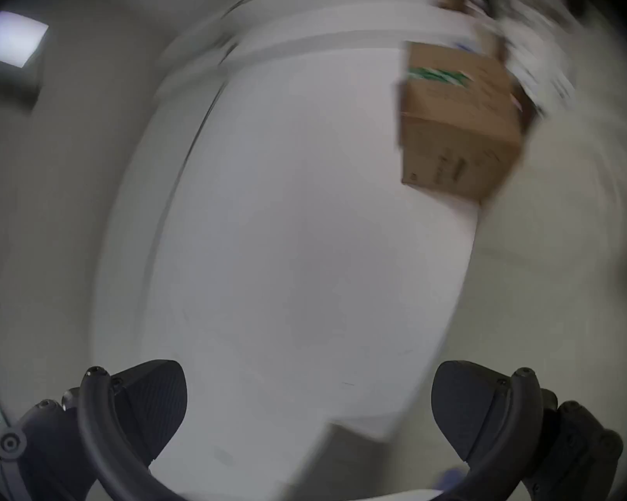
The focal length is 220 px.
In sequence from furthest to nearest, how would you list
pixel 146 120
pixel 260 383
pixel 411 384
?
pixel 146 120, pixel 260 383, pixel 411 384

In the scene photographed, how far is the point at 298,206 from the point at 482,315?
1.208 meters

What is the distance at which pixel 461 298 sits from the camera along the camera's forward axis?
0.950 m

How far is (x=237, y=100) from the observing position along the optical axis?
190.8 centimetres

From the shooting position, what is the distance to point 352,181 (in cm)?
133.6

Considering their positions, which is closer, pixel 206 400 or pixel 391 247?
pixel 391 247

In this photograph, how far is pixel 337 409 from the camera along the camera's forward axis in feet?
3.744

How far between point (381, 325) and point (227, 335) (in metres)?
1.115

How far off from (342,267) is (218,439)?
191.1 centimetres

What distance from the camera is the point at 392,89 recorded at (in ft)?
4.327

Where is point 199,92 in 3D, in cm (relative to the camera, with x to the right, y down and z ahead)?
(-156.4, -223.4, 229.9)

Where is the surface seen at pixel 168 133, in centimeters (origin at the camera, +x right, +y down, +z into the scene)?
(-200.9, -166.7, 238.6)

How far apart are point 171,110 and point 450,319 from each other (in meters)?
4.186

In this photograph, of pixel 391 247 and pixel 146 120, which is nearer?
pixel 391 247

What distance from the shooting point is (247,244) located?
1549mm

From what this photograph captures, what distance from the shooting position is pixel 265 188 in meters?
1.565

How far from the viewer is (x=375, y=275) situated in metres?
1.208

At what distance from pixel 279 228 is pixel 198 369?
1.398 m

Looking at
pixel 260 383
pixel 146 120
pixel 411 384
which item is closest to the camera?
pixel 411 384

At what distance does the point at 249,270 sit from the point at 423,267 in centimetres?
112.5

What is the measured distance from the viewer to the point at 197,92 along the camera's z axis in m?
2.318

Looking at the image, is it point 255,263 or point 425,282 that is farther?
point 255,263

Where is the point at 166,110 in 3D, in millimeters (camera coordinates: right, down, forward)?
(-2390, -2339, 2630)
